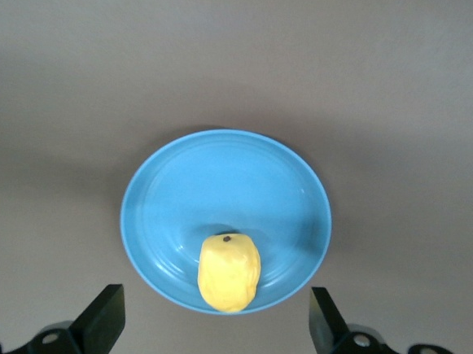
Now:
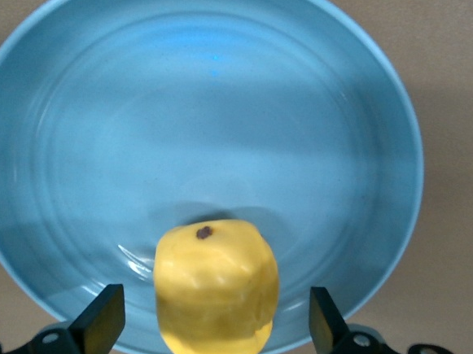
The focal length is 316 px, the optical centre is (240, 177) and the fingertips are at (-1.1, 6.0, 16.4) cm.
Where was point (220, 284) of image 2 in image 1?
[234, 264]
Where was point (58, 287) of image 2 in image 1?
[146, 265]
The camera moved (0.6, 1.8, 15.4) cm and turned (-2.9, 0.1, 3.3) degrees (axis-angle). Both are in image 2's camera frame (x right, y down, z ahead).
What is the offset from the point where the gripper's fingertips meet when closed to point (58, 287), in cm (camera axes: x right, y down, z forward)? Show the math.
In image 1: (146, 265)
Lens distortion: small
Corrected for the turn = (146, 265) rotated by (2.9, -0.1, -3.3) degrees = (151, 253)
Parallax in x = 151 - 58 = 93 px
Pixels from centre = 151 - 240 = -89 px
Depth = (focal length * move right - pixels from centre * move ahead) / parallax = (316 * 0.6 - (-89) * 15.4) / 93 = (189.6 - (-1370.6)) / 93 = 1560.2 / 93 = 16.8 cm
Right of the camera = (x - centre x) * depth / focal length = (58 - 240) * 16.8 / 316 = -9.7 cm
Down from the camera = (y - centre y) * depth / focal length = (287 - 177) * 16.8 / 316 = 5.8 cm
Offset = (right, down, depth) - fingertips = (-9.7, 5.8, 16.8) - (-1.1, 6.0, 16.4) = (-8.6, -0.2, 0.4) cm
Between the fingers? no
